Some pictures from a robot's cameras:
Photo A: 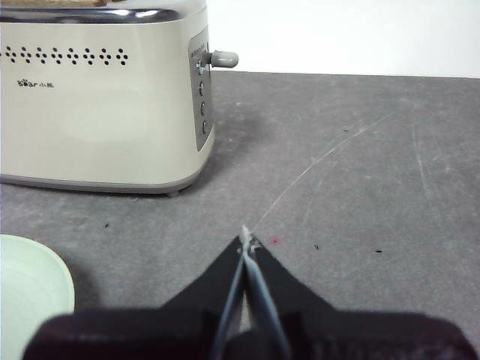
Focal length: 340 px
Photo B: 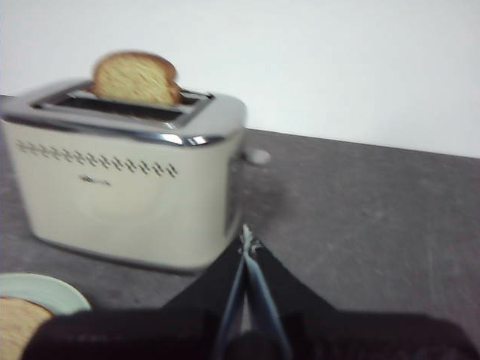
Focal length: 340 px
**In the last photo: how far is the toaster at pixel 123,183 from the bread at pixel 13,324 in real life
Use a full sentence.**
Between the bread at pixel 13,324 and the toaster at pixel 123,183, the distance is 15.8 centimetres.

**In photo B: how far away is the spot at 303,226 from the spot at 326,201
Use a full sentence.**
The vector from the spot at 326,201 to the spot at 303,226 has a length of 8.4 centimetres.

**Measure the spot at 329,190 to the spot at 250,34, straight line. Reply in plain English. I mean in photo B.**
Straight-line distance, the spot at 329,190 to the spot at 250,34: 36.5 centimetres.

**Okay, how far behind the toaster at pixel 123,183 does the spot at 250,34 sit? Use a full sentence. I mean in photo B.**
The spot at 250,34 is more remote from the camera than the toaster at pixel 123,183 by 36.8 centimetres.

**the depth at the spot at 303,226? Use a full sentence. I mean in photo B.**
The spot at 303,226 lies at roughly 49.8 centimetres from the camera.

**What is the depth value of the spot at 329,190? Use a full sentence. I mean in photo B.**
From where the picture was taken, the spot at 329,190 is about 59.0 centimetres away.

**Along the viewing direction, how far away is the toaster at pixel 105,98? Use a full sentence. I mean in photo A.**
The toaster at pixel 105,98 sits 28.8 centimetres from the camera.

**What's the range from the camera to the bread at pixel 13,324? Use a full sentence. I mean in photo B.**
The bread at pixel 13,324 sits 31.2 centimetres from the camera.

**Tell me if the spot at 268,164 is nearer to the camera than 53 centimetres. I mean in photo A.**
yes

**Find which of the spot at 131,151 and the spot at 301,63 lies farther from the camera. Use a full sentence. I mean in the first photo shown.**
Of the spot at 131,151 and the spot at 301,63, the more remote from the camera is the spot at 301,63.

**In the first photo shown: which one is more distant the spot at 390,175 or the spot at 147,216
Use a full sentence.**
Of the spot at 390,175 and the spot at 147,216, the more remote from the camera is the spot at 390,175.

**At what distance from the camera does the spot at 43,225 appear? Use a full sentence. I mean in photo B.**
The camera is separated from the spot at 43,225 by 40.3 centimetres.

